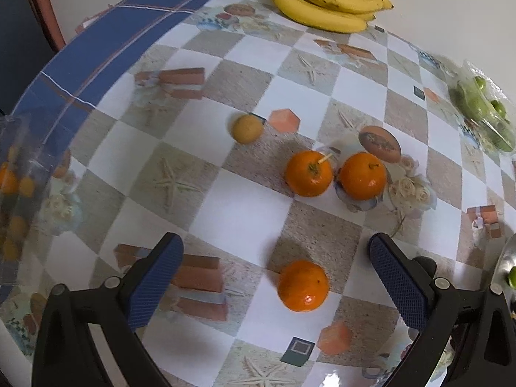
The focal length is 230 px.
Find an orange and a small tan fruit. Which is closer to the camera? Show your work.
Orange: pixel (302, 289), depth ~ 12.9 cm
Small tan fruit: pixel (247, 129), depth ~ 18.4 cm
Comparison: 12.9 < 18.4
Closer to the camera: orange
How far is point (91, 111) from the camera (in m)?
0.196
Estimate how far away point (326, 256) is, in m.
0.168
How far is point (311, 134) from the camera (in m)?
0.214
